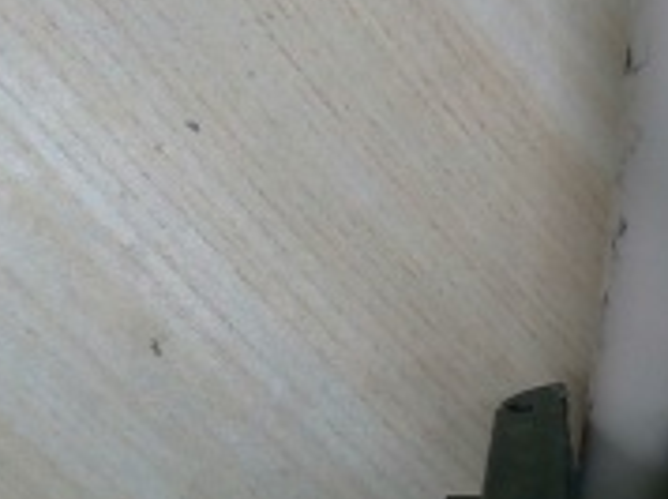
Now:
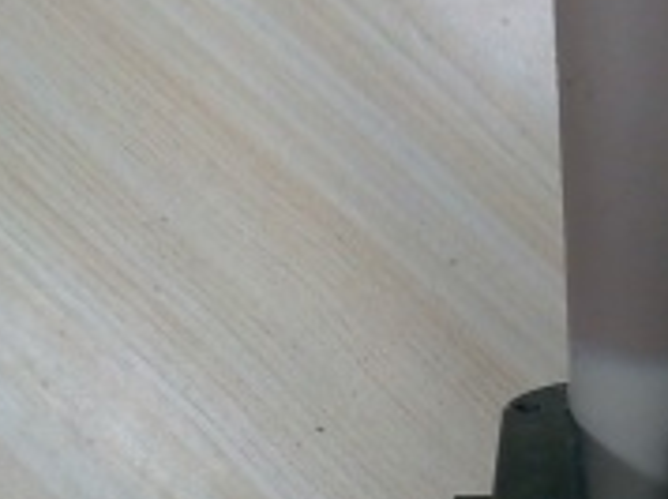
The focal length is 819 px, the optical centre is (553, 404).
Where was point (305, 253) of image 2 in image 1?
out of view
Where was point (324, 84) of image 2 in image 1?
out of view
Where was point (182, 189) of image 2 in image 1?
out of view
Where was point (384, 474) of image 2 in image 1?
[295, 209]
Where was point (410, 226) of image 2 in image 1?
out of view
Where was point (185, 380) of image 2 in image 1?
out of view
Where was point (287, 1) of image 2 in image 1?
out of view
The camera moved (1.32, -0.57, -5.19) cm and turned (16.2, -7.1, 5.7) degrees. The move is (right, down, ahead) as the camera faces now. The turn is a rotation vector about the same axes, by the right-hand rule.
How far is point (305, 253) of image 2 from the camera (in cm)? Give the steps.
Same point in image 1: out of view, so can't triangulate
Depth by eye ≈ 16.8 cm
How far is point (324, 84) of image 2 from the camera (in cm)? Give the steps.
Same point in image 1: out of view, so can't triangulate
Depth by eye ≈ 17.2 cm
